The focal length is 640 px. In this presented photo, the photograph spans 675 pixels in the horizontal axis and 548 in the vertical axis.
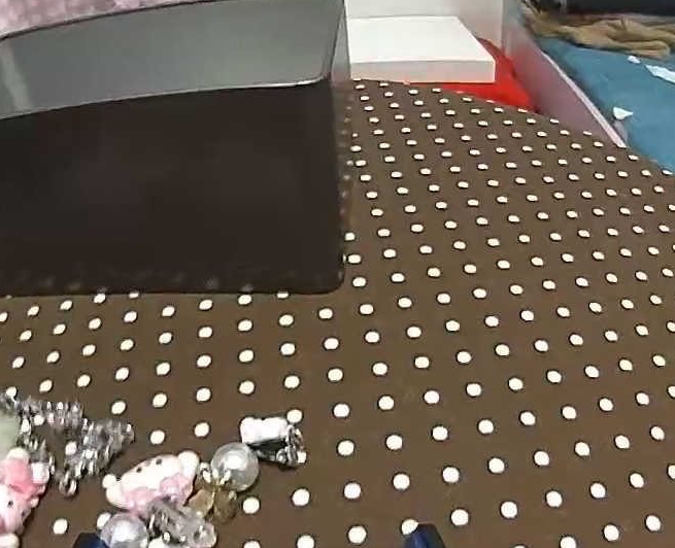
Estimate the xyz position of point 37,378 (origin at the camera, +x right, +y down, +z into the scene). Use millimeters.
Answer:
(-89, 29, 173)

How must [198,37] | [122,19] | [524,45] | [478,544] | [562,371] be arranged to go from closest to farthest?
[478,544]
[562,371]
[198,37]
[122,19]
[524,45]

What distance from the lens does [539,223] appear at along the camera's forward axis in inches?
8.76

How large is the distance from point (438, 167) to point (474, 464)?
0.446ft

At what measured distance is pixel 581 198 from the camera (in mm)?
235

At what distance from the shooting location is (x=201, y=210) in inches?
7.01

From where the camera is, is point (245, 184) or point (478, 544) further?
point (245, 184)

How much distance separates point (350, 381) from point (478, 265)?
0.064 meters

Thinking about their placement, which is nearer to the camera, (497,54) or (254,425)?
(254,425)

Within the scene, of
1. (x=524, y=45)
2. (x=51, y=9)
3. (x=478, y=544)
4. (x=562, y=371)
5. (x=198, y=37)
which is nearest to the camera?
(x=478, y=544)

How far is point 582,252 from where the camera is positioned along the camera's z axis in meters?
0.210

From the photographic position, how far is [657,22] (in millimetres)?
1135

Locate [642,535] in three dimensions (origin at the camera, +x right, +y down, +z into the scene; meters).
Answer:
(0.075, 0.057, 0.130)

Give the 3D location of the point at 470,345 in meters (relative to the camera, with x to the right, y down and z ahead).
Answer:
(0.038, 0.019, 0.178)

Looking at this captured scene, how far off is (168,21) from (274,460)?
0.162 meters

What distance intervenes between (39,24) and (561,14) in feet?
3.102

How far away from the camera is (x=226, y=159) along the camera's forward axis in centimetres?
16.7

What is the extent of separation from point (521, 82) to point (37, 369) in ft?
4.472

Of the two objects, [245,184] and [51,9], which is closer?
[245,184]

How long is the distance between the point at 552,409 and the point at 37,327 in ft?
0.521

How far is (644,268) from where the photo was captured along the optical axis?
204 mm

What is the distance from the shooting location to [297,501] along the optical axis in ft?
0.464

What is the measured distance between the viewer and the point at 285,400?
0.540 ft
